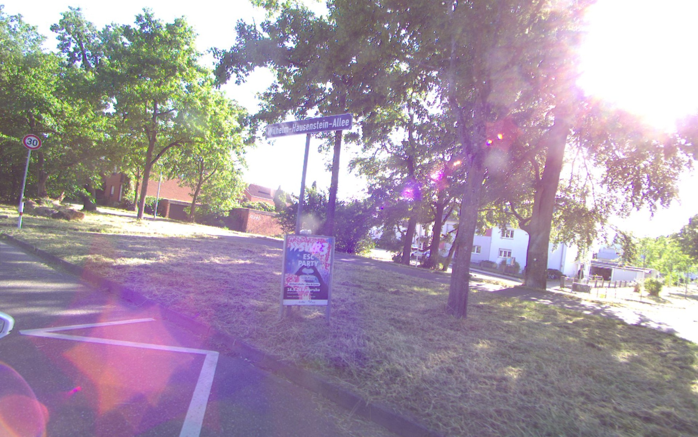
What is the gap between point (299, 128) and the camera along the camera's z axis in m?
4.78

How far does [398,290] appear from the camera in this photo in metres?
8.83

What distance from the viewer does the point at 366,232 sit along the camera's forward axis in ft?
90.0

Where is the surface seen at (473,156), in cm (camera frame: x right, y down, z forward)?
(202, -113, 587)

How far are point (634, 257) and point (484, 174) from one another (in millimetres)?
17120

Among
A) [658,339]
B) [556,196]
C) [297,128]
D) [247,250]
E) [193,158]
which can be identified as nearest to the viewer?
[297,128]

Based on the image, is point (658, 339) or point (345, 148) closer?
point (658, 339)

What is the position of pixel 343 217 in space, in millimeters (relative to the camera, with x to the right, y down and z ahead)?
(-471, -728, 24961)

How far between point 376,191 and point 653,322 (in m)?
18.0

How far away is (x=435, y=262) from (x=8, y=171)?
89.2 feet

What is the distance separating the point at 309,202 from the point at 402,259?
7387 millimetres

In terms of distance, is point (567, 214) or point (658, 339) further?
point (567, 214)

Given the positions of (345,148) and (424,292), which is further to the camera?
(345,148)

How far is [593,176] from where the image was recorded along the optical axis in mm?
17819

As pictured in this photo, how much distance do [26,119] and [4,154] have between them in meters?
2.54

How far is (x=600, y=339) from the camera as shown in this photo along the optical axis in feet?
21.9

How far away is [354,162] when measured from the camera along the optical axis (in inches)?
921

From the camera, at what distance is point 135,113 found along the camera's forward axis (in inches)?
657

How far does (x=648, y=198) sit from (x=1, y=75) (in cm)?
2944

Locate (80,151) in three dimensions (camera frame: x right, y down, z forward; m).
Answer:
(-16.22, -4.45, 21.53)

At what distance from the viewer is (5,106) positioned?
54.9ft

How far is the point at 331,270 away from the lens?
4.81 meters

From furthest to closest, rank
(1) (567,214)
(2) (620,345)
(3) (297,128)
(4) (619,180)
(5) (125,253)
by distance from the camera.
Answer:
(1) (567,214), (4) (619,180), (5) (125,253), (2) (620,345), (3) (297,128)
